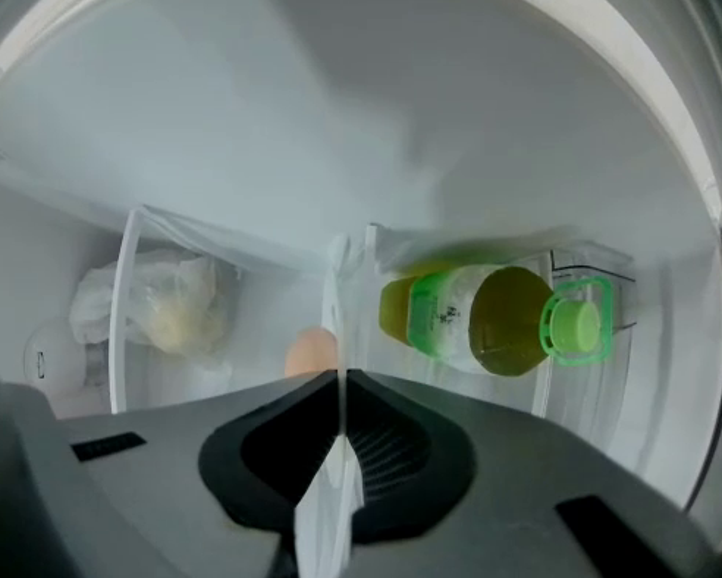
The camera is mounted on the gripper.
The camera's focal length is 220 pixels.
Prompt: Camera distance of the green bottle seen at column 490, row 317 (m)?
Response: approx. 0.144 m

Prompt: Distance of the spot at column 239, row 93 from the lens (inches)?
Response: approx. 2.1 in

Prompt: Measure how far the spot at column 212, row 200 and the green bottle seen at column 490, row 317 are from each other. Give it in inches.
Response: approx. 8.4 in

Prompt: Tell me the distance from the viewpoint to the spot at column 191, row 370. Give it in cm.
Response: approx. 36.6 cm

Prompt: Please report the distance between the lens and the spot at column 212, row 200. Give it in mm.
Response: approx. 129 mm

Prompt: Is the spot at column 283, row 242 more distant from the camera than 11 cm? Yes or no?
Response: yes

